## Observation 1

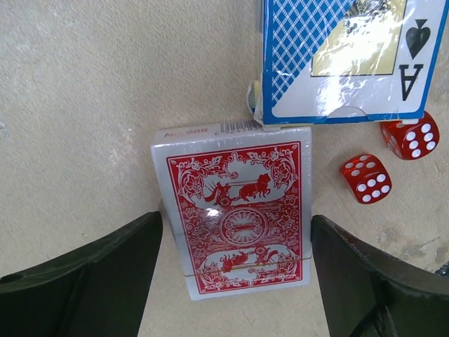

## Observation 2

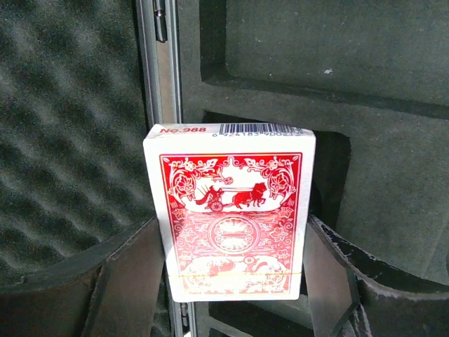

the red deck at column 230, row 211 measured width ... 6.2 centimeters
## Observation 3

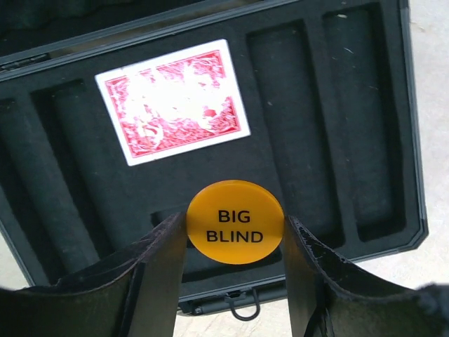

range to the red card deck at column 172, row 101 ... 20.6 centimeters
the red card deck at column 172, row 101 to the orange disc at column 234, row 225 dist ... 10.5 centimeters
